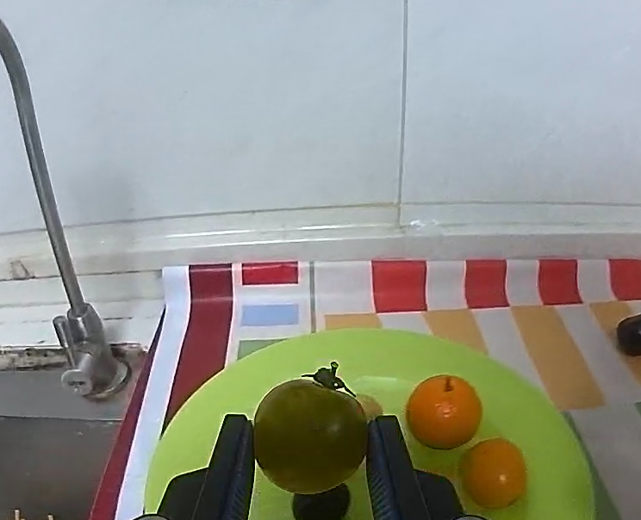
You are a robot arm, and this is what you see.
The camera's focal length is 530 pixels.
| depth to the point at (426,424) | 257 mm. |
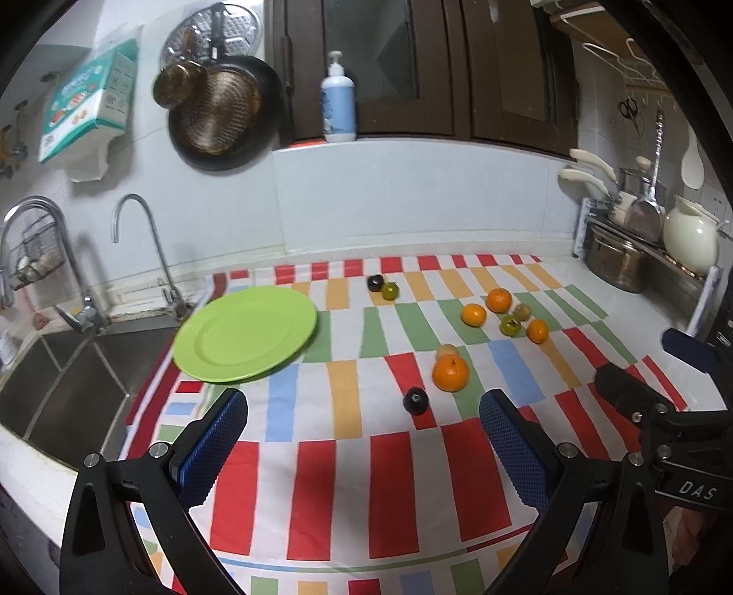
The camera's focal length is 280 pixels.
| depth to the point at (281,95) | 363 mm. |
